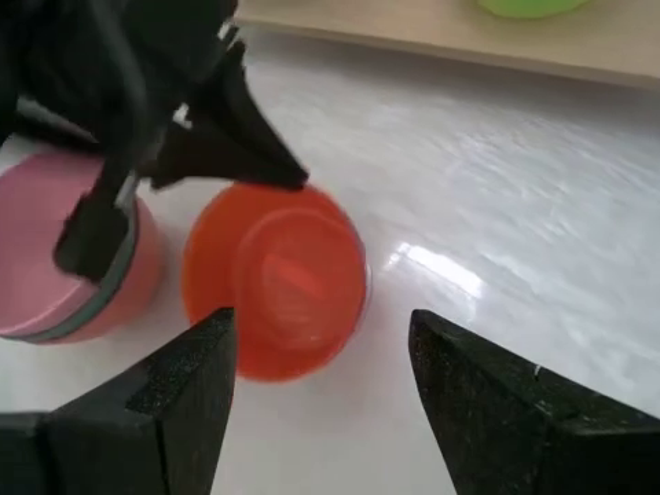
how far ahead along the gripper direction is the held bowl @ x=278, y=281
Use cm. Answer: 19.8
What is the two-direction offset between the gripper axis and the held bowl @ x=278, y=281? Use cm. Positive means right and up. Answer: [-1.4, -7.9]
